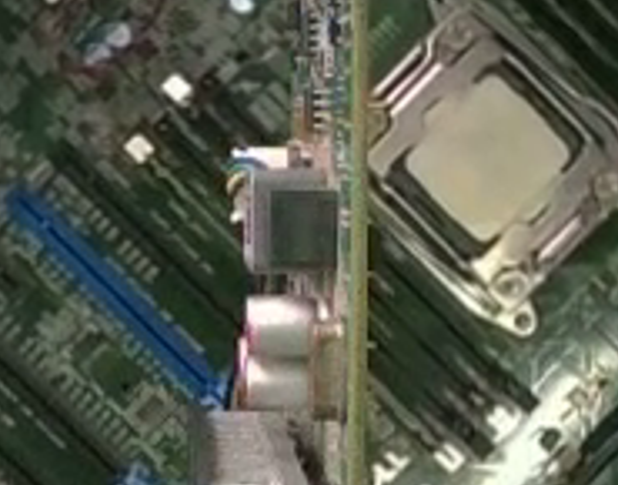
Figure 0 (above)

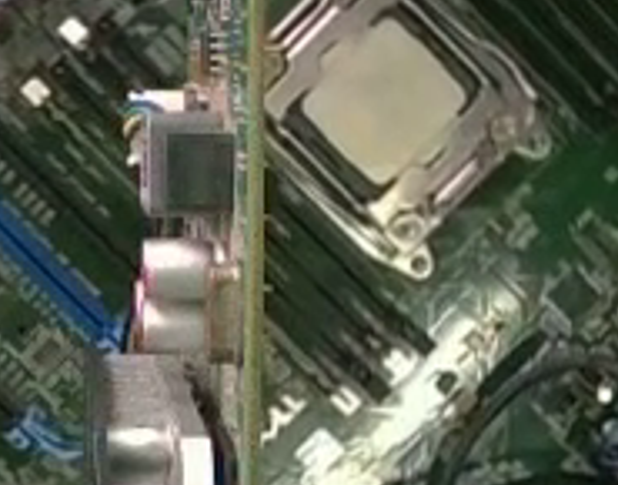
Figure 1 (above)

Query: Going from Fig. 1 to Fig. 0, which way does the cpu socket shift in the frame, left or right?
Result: right
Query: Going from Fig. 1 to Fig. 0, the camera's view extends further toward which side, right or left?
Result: left
